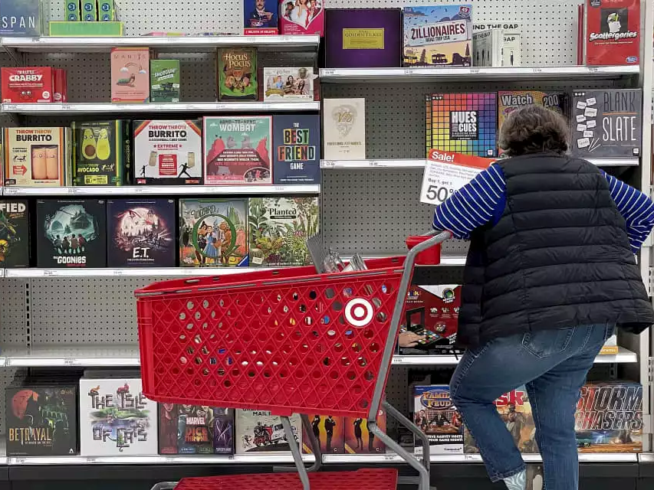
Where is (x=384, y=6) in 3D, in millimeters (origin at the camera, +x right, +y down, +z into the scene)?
(276, -1147, 4118)

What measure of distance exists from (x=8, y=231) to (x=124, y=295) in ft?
2.24

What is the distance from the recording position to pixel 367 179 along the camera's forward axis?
4.15 meters

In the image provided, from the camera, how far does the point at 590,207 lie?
8.73 ft

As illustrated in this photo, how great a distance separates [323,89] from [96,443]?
1.93 meters

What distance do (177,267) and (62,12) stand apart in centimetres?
141

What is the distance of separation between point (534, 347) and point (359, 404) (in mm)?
563

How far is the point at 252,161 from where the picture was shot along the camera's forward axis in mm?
3668

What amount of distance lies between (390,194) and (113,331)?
4.94ft

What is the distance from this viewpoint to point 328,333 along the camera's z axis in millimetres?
2612

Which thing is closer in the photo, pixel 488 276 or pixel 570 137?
pixel 488 276

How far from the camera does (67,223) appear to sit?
3.69 metres

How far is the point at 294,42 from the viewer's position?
3631 mm

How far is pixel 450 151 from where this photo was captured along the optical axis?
357 centimetres

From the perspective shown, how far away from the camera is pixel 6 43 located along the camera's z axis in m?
3.63

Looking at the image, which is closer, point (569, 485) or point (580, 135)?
point (569, 485)

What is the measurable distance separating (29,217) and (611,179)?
241 cm

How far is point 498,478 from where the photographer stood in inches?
111

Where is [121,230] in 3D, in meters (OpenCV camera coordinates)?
(-0.89, -0.06, 3.69)

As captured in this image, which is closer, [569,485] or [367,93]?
[569,485]

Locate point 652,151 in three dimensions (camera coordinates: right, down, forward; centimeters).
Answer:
(140, -40, 371)
